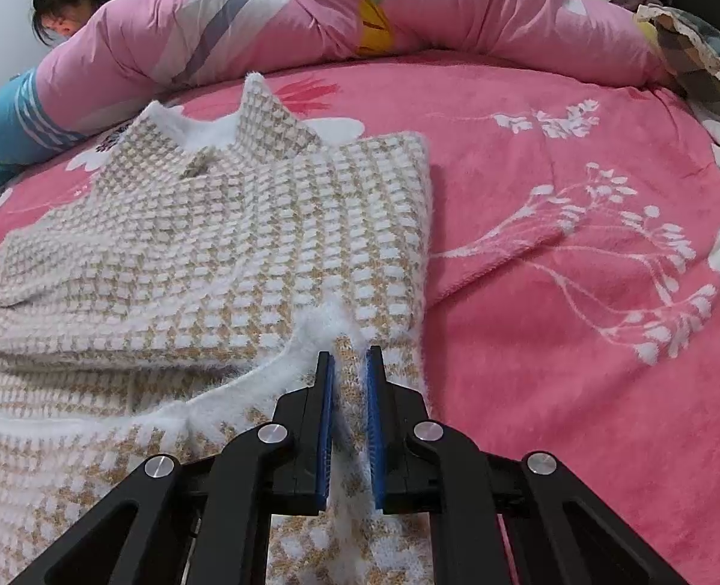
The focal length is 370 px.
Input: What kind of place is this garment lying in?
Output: On a bed
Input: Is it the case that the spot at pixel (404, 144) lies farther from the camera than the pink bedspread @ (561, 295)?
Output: Yep.
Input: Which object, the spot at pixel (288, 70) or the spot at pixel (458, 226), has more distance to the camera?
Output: The spot at pixel (288, 70).
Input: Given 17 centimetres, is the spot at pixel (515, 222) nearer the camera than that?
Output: Nope.
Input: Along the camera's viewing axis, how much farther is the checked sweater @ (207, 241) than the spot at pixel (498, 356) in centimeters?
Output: 4.0 centimetres.
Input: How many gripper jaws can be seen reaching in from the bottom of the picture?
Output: Two
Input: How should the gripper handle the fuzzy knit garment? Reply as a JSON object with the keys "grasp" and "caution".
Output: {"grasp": "pinch a fold or edge of the fabric gently between the jaws", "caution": "move slowly and avoid snagging or stretching the knit"}
